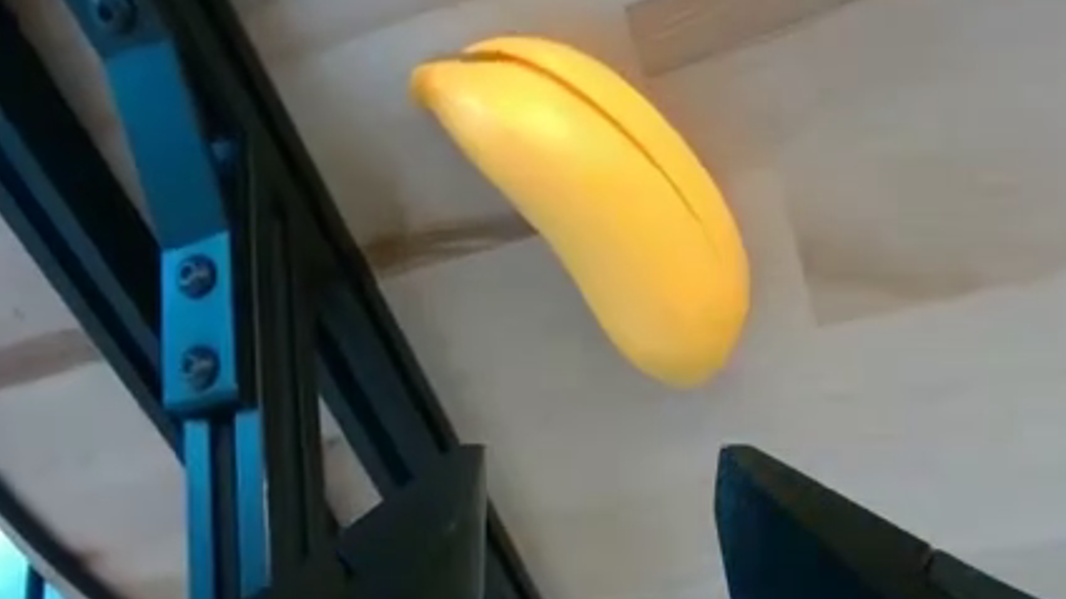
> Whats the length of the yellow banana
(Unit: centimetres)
8.6cm or so.
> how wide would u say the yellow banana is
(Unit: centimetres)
It measures about 3.4cm.
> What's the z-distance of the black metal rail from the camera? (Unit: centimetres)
Estimated at 18.1cm.
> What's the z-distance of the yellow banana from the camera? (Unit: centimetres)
I'd say 16.4cm.
